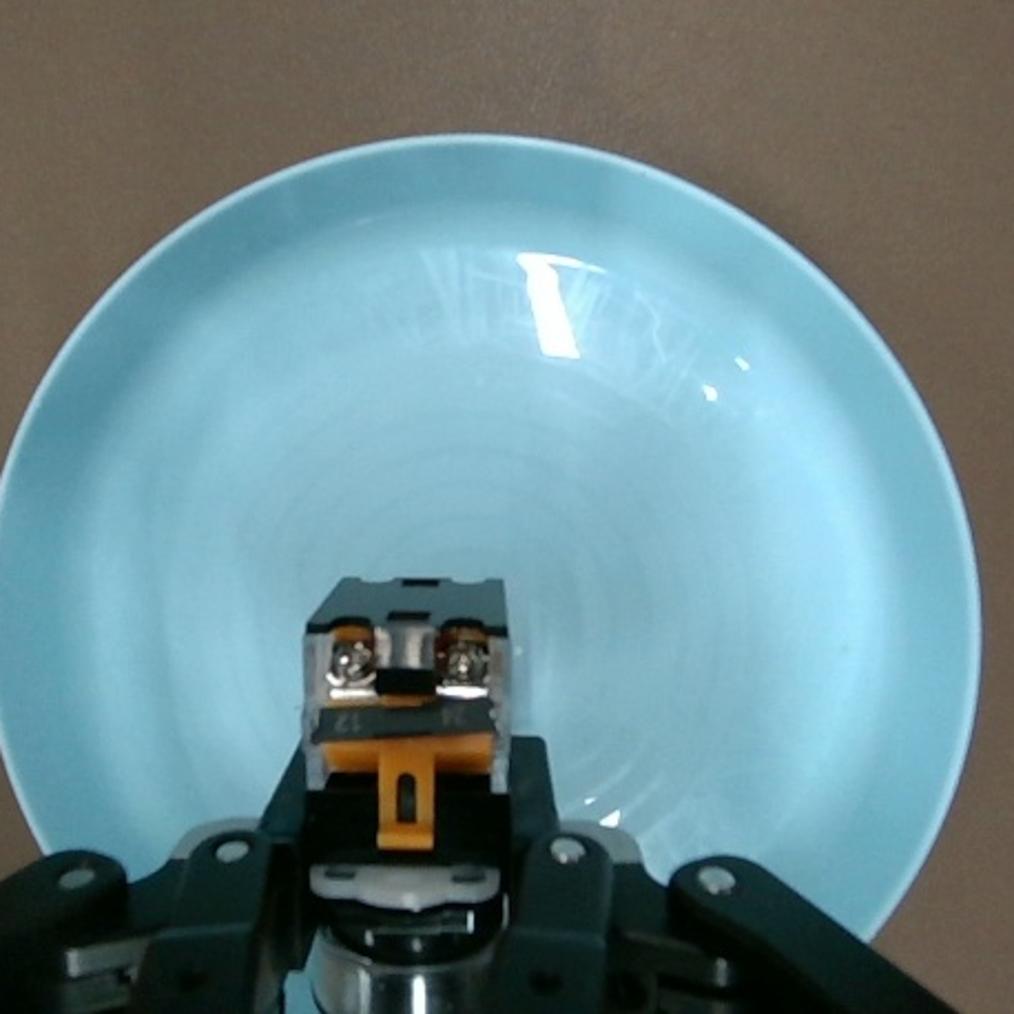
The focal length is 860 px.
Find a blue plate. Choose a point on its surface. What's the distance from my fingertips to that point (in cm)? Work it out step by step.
Where the fingertips would meet: pixel (420, 816), depth ≈ 16.4 cm
Blue plate: pixel (528, 361), depth ≈ 16.9 cm
Forward = object depth - fingertip depth = 16.9 - 16.4 = 0.5 cm
Right of the fingertips ≈ 2.1 cm
Down from the fingertips ≈ -8.8 cm
Total distance = √(forward² + right² + down²) = √(0.5² + 2.1² + (-8.8)²) = 9.1 cm
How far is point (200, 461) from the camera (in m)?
0.174
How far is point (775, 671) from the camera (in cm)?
17.0
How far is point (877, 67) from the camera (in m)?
0.162
